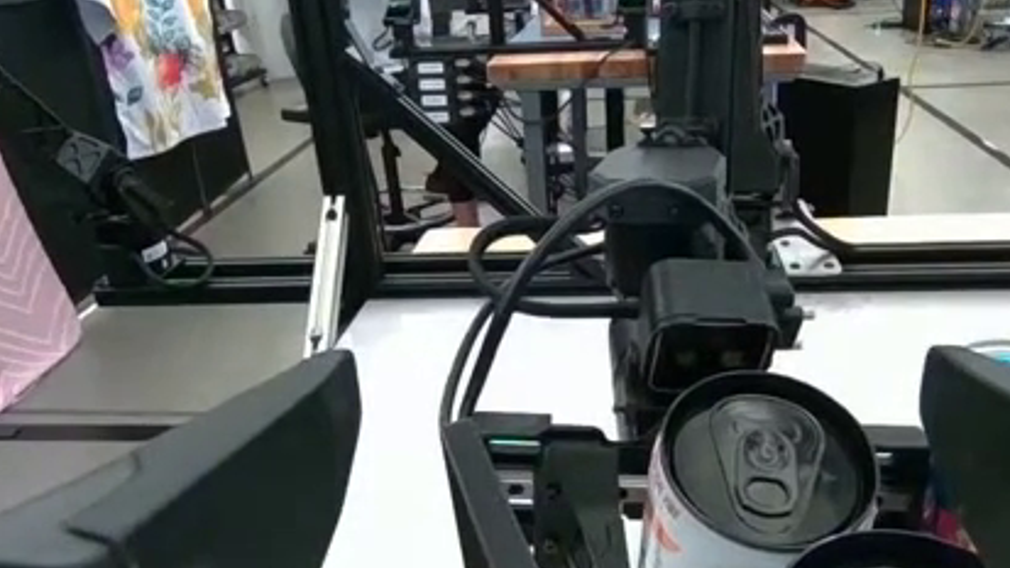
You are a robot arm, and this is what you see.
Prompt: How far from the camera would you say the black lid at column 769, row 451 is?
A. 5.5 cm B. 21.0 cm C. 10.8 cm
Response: B

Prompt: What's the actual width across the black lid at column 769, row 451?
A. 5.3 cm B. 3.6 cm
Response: A

